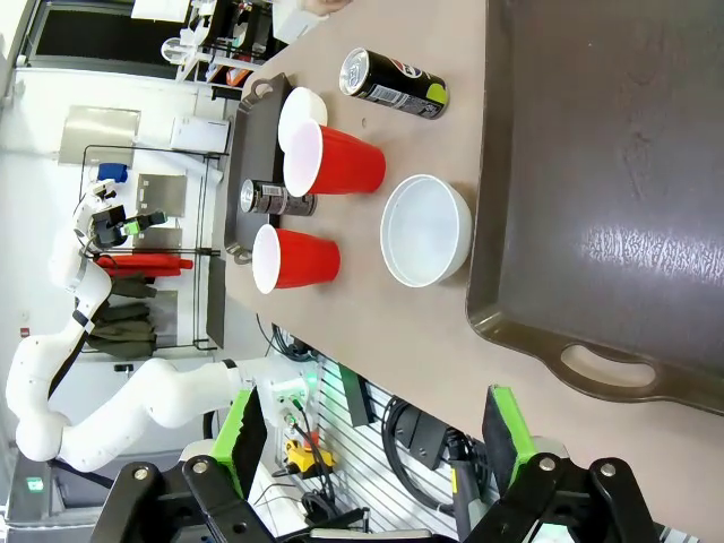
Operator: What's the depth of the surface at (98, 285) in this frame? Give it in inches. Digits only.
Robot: 31.3
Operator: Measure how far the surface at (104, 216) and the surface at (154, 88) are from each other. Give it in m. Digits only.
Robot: 3.866
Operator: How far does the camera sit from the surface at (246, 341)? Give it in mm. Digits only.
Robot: 3594
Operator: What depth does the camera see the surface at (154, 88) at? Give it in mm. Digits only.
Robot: 3641
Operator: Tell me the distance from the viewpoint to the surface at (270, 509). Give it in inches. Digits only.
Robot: 41.2
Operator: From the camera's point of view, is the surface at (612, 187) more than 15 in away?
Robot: no
